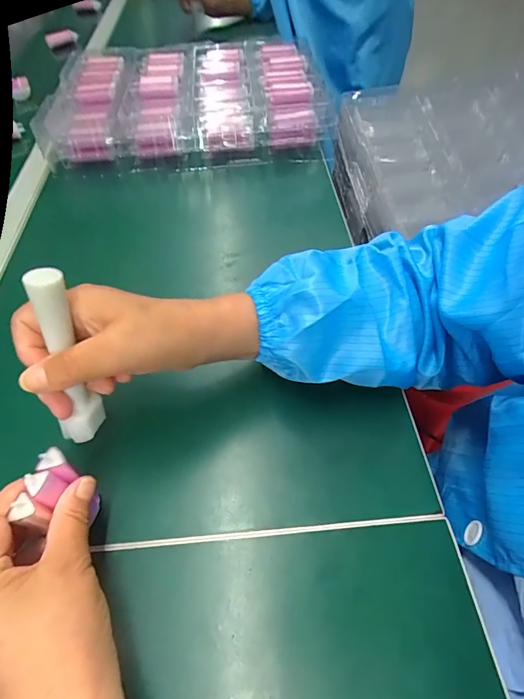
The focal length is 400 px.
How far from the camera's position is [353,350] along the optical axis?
288 mm

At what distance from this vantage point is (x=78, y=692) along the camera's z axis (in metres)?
0.180

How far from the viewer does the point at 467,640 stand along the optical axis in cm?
23.5

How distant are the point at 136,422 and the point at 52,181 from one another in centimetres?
42.4

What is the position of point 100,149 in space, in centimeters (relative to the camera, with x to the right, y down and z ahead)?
(-22.6, -27.9, 55.3)

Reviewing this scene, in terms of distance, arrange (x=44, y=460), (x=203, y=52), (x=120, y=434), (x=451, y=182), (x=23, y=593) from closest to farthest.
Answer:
(x=23, y=593) → (x=44, y=460) → (x=120, y=434) → (x=451, y=182) → (x=203, y=52)

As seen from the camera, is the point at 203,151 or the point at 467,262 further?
the point at 203,151

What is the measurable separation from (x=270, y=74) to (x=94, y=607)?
72.3 cm

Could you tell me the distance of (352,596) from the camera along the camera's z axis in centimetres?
25.2

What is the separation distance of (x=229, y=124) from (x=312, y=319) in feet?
1.311

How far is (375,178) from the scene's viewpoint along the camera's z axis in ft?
1.633

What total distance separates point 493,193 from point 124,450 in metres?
0.515

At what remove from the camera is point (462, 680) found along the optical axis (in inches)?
8.93

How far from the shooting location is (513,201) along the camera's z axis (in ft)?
0.944

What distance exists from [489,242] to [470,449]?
179 millimetres

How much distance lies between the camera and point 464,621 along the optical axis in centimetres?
23.9

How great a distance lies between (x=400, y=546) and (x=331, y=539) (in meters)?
0.046

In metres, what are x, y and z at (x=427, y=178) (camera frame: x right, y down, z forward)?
(0.211, -0.219, 0.507)

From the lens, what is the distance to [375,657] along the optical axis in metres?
0.236

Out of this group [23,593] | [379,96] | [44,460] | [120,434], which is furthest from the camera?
[379,96]

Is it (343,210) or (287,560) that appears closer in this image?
(287,560)

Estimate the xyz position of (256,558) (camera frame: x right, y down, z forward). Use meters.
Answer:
(-0.004, 0.140, 0.266)
